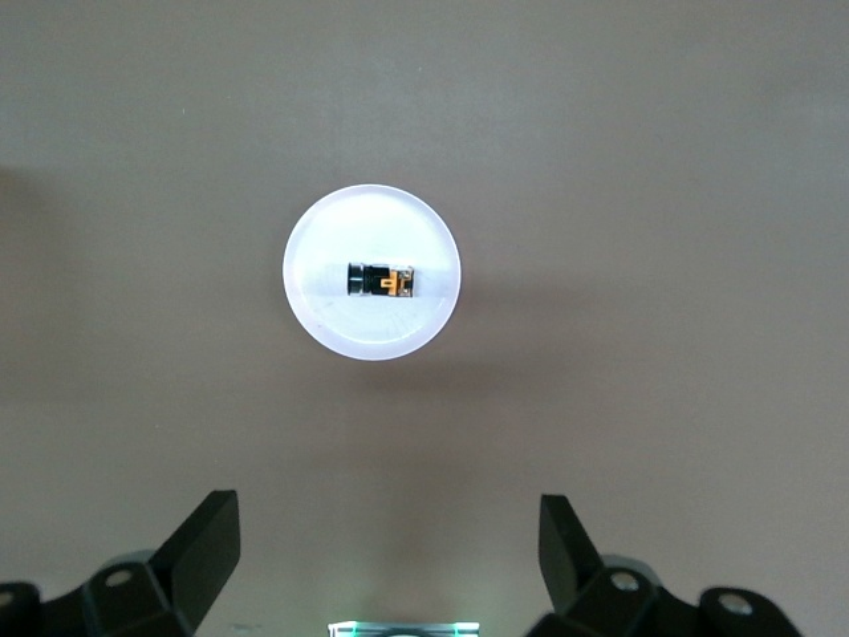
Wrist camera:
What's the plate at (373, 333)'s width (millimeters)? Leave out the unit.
185
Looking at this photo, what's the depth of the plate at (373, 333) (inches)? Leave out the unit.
22.4
